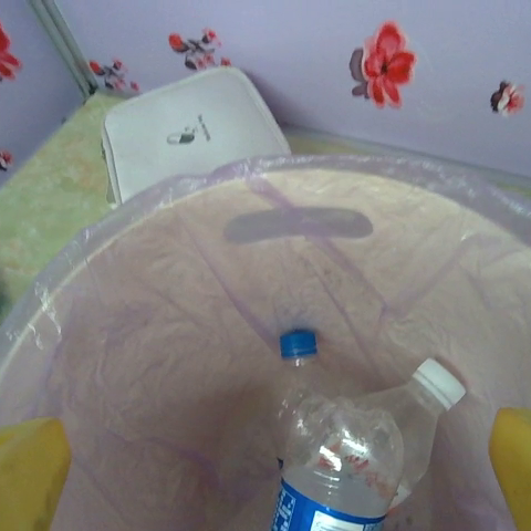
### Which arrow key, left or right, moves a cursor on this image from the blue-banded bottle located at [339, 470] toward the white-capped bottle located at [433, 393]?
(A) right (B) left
(A) right

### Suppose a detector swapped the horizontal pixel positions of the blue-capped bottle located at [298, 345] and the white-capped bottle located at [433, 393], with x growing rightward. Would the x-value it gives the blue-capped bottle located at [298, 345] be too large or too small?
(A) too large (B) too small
(A) too large

